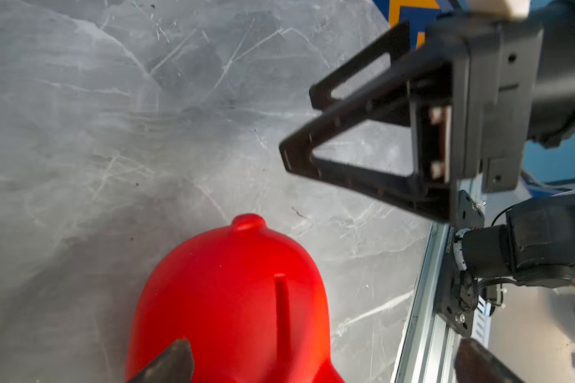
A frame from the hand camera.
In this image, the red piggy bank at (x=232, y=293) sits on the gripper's left.
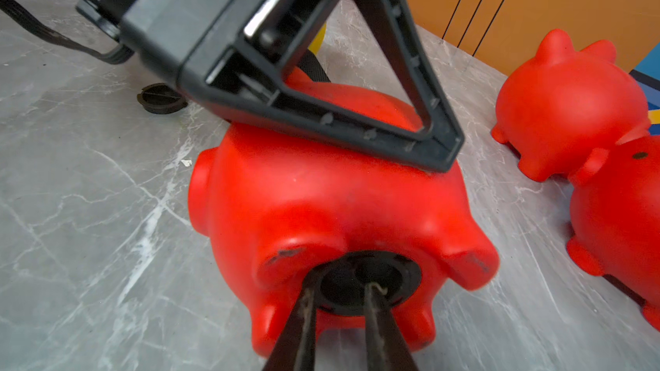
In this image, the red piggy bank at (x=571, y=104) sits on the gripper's right.
